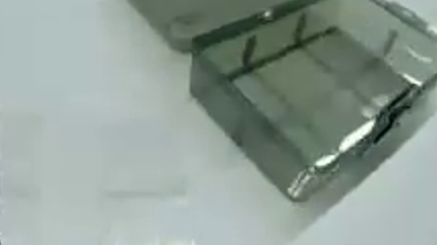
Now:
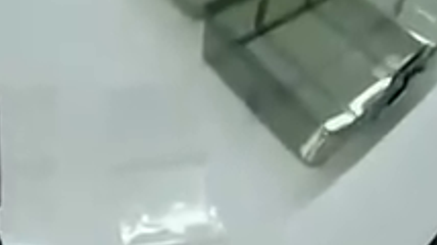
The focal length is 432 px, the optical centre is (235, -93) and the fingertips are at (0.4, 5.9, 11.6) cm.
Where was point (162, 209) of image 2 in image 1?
[146, 238]
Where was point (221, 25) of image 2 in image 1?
[209, 61]
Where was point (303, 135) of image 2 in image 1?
[289, 172]
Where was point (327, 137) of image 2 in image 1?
[313, 174]
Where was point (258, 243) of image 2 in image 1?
out of view
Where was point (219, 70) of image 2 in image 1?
[206, 105]
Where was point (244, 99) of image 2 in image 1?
[229, 134]
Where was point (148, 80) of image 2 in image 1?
[135, 113]
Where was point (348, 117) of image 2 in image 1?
[335, 154]
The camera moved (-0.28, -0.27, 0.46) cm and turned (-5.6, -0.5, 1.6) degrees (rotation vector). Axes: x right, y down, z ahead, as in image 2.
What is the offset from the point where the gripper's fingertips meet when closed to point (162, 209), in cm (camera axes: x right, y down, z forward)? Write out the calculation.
In image 1: (146, 238)
Lens distortion: too large to triangulate
Depth ≈ 18.1 cm
Right of the camera ≈ -3.8 cm
Down from the camera ≈ 15.6 cm
From the fingertips = (right, down, depth) − fingertips = (-3.8, 15.6, 18.1) − (0.4, 5.9, 11.6) = (-4.2, 9.7, 6.5) cm
Between the fingers? no
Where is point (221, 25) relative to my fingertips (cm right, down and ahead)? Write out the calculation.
In image 1: (209, 61)
Lens distortion: too large to triangulate
Depth ≈ 25.0 cm
Right of the camera ≈ -0.9 cm
Down from the camera ≈ 7.0 cm
From the fingertips = (right, down, depth) − fingertips = (-0.9, 7.0, 25.0) − (0.4, 5.9, 11.6) = (-1.3, 1.1, 13.4) cm
Between the fingers? no
